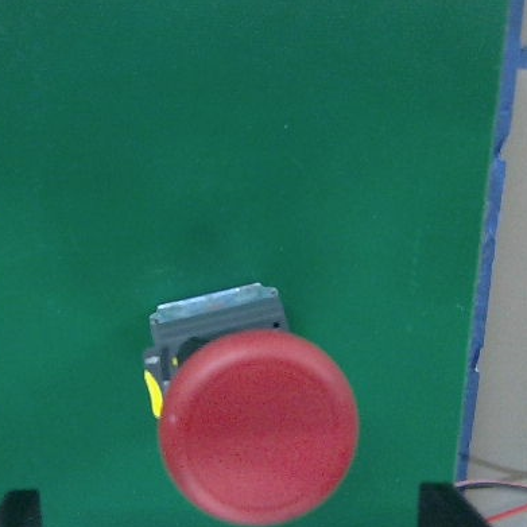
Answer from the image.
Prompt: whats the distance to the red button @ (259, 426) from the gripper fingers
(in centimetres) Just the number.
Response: 3.0

